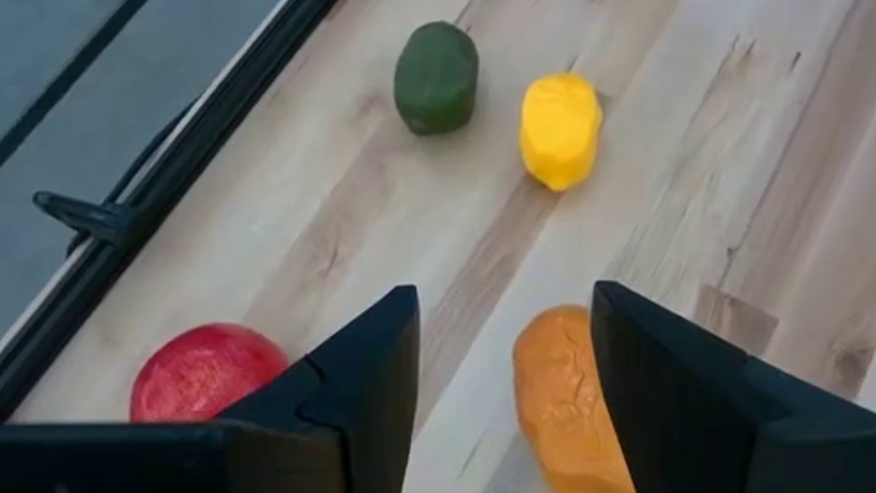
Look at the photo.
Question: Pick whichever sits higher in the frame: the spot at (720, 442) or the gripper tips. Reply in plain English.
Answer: The gripper tips are higher in the frame.

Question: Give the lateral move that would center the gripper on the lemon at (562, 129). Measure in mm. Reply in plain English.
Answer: The TCP must translate sideways to align with the lemon at (562, 129), by 50 millimetres to the right.

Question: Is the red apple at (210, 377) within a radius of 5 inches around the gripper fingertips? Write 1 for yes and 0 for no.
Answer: 0

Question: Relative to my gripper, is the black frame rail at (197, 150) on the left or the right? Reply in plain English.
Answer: To center on the black frame rail at (197, 150), the arm must translate left.

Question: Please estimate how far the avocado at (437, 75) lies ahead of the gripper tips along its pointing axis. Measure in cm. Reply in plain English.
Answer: Moving straight along its axis, the tool tip reaches the level of the avocado at (437, 75) after 26 centimetres.

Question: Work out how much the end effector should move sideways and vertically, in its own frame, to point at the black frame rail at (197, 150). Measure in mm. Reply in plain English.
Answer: The in-plane displacement from the gripper axis to the black frame rail at (197, 150) amounts to 186 millimetres to the left and 42 millimetres down.

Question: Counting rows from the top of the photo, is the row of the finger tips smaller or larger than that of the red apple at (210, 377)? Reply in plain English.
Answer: The row number is smaller for the finger tips.

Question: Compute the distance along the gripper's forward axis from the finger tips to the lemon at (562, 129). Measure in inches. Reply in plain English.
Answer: Measured along the approach axis, the fingertips are short of the lemon at (562, 129) by 9 inches.

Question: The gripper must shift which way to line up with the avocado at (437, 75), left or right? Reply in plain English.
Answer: Relative to my fingers, the avocado at (437, 75) is on my left.

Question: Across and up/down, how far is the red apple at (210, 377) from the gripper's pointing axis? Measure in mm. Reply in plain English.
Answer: To line the gripper up with the red apple at (210, 377) in its own frame, it should move 123 millimetres to the left and 111 millimetres down.

